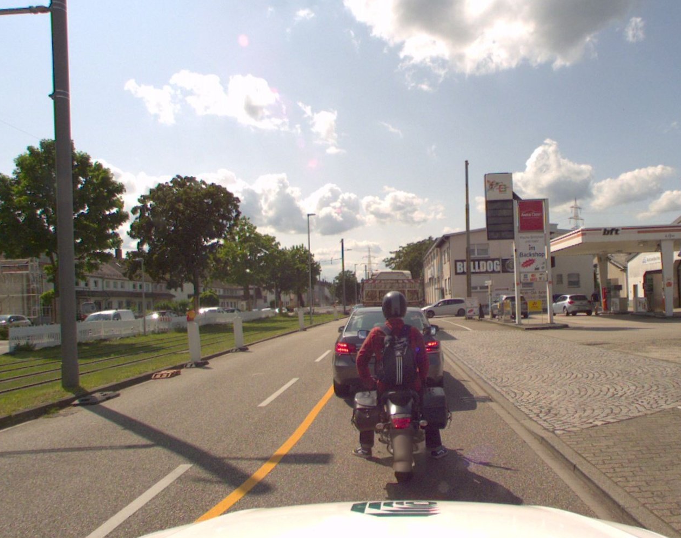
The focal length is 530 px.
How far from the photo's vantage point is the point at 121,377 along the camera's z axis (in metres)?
12.2

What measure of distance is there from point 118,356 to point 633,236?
2527 cm

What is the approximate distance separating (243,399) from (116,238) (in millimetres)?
21009

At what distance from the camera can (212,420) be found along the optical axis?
719 cm

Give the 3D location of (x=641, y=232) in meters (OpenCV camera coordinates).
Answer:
(16.22, -1.96, 27.09)

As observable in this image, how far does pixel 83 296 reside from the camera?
5910 cm

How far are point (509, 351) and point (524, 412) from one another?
7.81 meters

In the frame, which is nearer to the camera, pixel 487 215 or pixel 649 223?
pixel 487 215

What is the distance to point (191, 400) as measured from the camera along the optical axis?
9132mm

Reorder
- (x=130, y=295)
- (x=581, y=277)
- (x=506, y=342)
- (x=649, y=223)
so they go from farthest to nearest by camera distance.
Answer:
(x=130, y=295) → (x=581, y=277) → (x=649, y=223) → (x=506, y=342)

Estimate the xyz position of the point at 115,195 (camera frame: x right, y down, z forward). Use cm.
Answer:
(-1078, -345, 2696)

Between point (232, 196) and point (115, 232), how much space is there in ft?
62.3

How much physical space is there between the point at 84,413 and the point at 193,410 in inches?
76.5

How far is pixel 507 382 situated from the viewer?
9118mm

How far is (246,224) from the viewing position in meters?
62.6

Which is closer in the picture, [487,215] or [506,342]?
[506,342]

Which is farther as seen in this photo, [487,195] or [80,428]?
[487,195]

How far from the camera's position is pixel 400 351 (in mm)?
4658

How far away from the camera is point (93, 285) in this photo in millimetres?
63769

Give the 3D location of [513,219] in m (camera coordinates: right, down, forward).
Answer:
(8.43, -2.35, 24.99)

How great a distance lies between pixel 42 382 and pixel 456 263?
40776 millimetres

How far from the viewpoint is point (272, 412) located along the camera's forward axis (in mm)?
7512

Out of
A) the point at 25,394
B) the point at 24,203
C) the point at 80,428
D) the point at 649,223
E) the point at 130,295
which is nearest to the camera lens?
the point at 80,428
